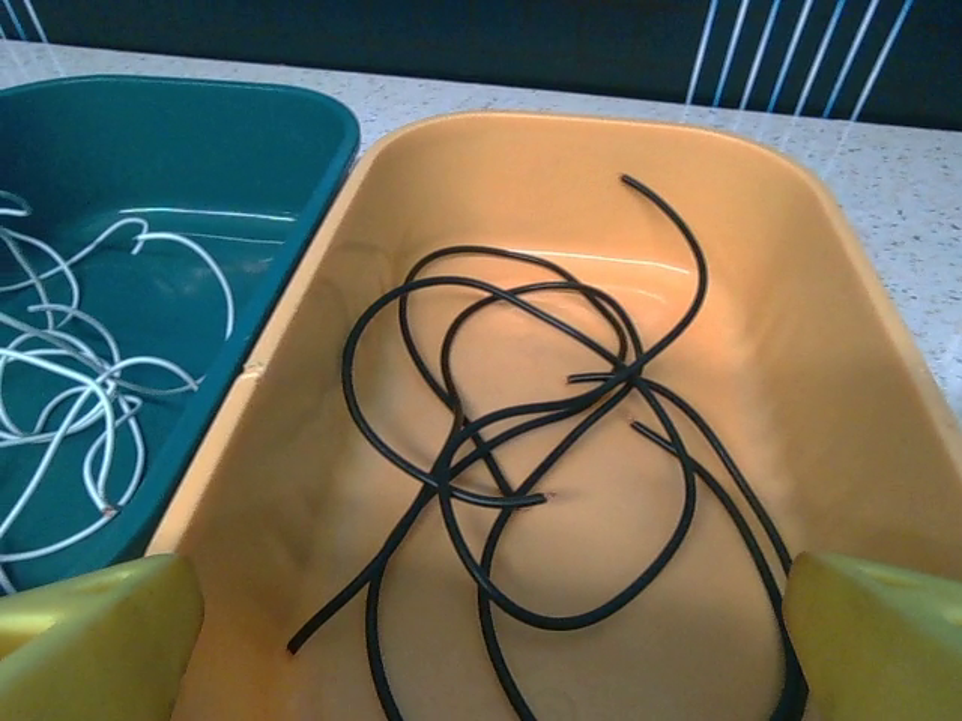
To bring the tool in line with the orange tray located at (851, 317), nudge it right.
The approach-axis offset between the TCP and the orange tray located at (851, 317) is 86 mm.
